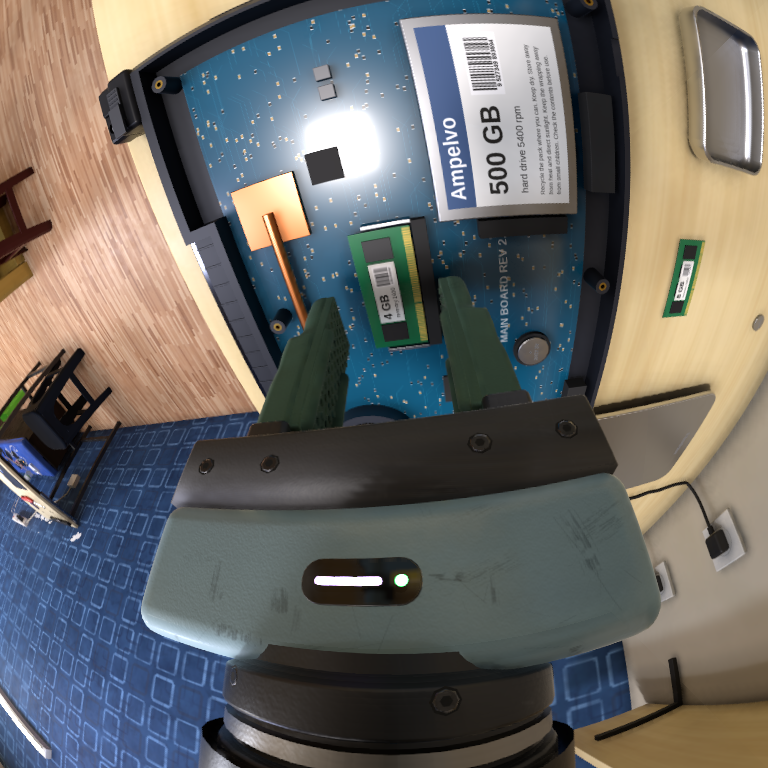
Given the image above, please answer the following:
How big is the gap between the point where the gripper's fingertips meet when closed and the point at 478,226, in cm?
6.0

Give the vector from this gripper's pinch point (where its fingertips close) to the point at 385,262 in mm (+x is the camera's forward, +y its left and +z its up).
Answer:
(9, 3, 28)

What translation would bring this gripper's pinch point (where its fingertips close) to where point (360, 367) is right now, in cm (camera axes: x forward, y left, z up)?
(6.0, 1.8, -2.2)

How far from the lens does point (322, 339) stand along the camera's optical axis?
0.391 feet

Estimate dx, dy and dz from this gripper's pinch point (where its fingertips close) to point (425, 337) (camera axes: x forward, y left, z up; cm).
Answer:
(3.6, -2.0, -0.6)

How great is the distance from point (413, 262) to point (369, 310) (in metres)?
0.036

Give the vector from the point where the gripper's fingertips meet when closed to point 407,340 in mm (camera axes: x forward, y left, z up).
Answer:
(39, -10, -8)

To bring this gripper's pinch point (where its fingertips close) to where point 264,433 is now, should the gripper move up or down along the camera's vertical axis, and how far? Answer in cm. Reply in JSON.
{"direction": "down", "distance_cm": 4.5}

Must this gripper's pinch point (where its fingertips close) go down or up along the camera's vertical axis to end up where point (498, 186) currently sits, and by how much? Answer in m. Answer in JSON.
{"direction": "up", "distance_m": 0.057}

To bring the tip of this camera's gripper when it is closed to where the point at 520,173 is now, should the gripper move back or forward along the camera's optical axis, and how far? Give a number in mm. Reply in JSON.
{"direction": "back", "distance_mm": 28}

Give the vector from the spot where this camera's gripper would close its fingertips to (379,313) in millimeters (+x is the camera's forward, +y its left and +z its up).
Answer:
(27, 6, 5)

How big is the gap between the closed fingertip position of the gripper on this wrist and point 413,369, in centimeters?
6.5

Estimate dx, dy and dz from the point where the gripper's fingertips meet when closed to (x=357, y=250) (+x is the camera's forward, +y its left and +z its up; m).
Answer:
(0.005, 0.016, 0.033)

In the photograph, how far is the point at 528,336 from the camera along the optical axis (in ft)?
0.603

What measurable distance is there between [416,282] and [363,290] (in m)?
0.028

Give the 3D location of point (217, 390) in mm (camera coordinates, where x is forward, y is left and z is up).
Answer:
(1478, 795, -31)

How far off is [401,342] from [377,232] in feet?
0.212

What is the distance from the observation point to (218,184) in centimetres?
13.6

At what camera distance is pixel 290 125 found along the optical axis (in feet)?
0.389

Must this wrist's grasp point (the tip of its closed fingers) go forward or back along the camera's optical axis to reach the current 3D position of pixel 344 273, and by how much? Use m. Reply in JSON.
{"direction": "forward", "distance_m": 0.019}
